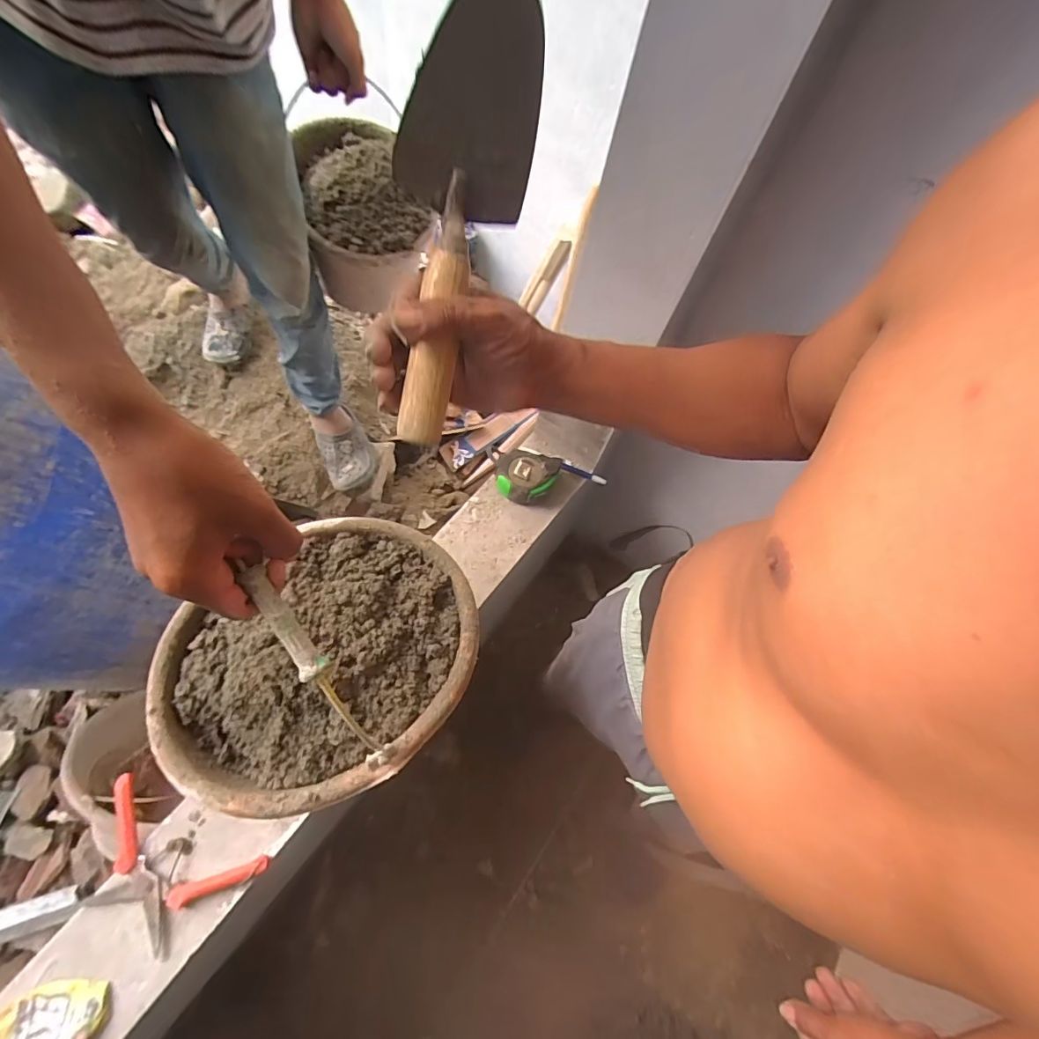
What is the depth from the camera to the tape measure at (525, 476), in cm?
76.5
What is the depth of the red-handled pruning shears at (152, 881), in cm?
53.3
